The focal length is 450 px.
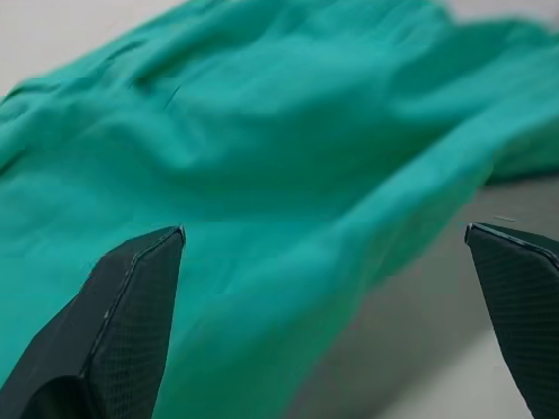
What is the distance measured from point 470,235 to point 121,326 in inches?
3.07

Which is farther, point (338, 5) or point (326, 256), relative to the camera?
point (338, 5)

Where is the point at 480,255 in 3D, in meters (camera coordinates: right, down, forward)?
(0.045, 0.010, 0.098)

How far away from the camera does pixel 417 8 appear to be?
180 mm

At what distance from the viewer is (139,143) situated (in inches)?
7.04

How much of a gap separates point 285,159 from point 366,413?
87mm

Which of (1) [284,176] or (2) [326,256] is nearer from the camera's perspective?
(2) [326,256]

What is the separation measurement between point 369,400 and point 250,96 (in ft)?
0.364

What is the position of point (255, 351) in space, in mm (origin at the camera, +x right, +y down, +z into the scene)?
(-5, 32, 101)

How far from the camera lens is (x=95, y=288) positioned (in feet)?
0.224

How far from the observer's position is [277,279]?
4.07 inches

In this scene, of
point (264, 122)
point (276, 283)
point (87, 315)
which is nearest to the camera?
point (87, 315)

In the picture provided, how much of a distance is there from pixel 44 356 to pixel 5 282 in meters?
0.127

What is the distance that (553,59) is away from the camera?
0.523 feet

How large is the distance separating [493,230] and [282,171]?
0.083 meters

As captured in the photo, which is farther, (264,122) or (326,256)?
(264,122)

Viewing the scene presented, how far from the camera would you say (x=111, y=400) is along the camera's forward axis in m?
0.062

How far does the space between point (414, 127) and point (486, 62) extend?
47 mm

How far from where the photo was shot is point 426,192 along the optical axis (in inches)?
4.56

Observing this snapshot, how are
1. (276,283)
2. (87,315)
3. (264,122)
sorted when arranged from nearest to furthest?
(87,315), (276,283), (264,122)

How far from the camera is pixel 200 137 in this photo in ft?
0.557

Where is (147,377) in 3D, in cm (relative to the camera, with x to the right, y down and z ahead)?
(-2.3, 2.9, 7.6)

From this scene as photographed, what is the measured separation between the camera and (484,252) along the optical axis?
0.316 ft
